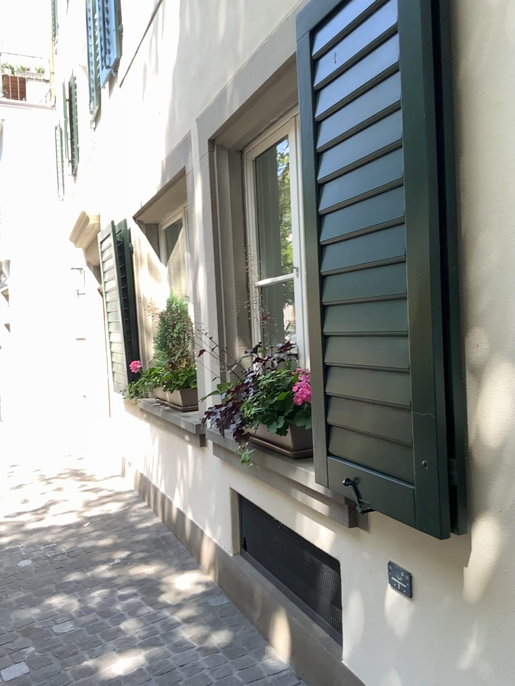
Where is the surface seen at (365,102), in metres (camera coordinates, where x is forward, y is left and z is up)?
(1.62, -0.29, 0.65)

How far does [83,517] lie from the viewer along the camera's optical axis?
475 cm

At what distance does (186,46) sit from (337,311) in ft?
7.53

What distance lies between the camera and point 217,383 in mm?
2863

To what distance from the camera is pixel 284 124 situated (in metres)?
2.66

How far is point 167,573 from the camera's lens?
3.50 meters

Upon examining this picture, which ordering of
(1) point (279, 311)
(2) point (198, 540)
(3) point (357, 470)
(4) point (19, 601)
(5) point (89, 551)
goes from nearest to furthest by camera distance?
(3) point (357, 470)
(1) point (279, 311)
(4) point (19, 601)
(2) point (198, 540)
(5) point (89, 551)

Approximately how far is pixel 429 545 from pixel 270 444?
2.65 ft

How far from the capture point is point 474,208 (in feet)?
4.62

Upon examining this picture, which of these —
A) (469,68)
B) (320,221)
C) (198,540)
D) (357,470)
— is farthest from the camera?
(198,540)

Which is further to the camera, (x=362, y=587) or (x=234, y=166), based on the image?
(x=234, y=166)

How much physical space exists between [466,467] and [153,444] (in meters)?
3.66

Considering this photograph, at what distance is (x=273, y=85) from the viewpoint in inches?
97.8

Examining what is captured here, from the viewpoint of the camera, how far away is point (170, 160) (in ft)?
12.2

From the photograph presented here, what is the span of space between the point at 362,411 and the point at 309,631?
112cm

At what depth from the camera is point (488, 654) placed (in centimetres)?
144

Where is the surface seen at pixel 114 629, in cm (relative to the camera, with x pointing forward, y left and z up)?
(291, 70, -140)

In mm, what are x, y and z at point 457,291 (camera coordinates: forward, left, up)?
(1466, -491, 126)

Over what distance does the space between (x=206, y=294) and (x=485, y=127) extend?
205 centimetres

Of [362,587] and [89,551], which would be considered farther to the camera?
[89,551]

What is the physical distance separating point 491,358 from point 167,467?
3276 mm

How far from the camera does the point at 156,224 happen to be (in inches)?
188

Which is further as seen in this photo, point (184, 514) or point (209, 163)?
point (184, 514)
